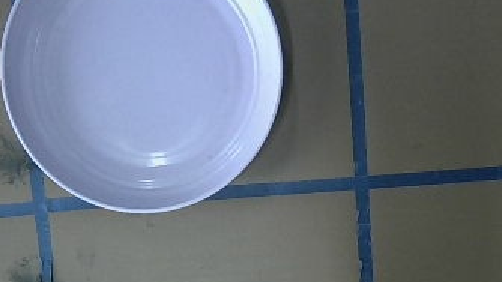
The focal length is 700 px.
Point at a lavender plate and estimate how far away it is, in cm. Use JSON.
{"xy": [142, 65], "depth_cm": 50.3}
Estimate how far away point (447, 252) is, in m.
0.506
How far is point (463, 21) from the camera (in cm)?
48.8
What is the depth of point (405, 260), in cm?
50.9
